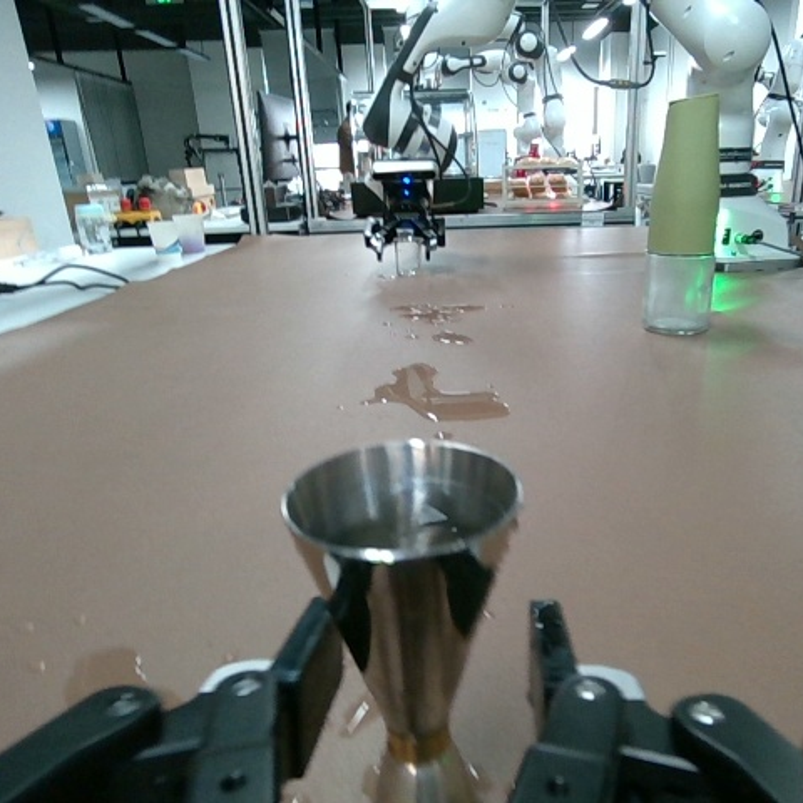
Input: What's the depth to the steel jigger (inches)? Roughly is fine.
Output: 6 inches
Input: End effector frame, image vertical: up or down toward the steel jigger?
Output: up
